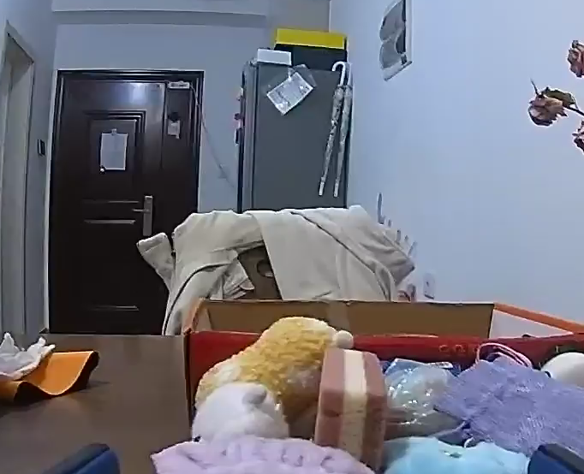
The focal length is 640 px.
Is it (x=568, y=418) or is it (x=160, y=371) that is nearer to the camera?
(x=568, y=418)

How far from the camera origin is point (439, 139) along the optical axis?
218.7 cm

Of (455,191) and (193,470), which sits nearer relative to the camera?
(193,470)

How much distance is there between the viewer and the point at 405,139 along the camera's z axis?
254.2 cm

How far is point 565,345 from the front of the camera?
1.537ft

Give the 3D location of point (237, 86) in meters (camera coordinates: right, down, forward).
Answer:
(-0.441, -1.208, 5.043)

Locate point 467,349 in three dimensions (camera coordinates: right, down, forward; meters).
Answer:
(0.130, 0.083, 0.457)

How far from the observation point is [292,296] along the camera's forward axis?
1400mm

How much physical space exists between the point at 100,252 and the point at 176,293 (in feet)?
12.246

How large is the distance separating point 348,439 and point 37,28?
4627mm

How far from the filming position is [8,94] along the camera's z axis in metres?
4.032

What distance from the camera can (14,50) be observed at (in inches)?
150.45

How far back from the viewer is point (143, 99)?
16.190ft

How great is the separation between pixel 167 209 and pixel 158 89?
96.3cm

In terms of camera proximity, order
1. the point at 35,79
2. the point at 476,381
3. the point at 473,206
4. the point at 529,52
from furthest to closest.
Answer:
the point at 35,79 > the point at 473,206 > the point at 529,52 > the point at 476,381

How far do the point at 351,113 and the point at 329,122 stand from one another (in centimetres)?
13.3

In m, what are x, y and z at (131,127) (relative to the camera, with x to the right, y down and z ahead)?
(-1.271, -0.875, 4.928)

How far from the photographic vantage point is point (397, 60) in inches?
102.97

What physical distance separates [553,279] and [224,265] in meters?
0.771

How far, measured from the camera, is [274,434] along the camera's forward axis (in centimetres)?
33.1

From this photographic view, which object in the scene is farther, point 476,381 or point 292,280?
point 292,280

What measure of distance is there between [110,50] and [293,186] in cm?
238.6

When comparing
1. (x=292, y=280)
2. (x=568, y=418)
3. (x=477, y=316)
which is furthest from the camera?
(x=292, y=280)
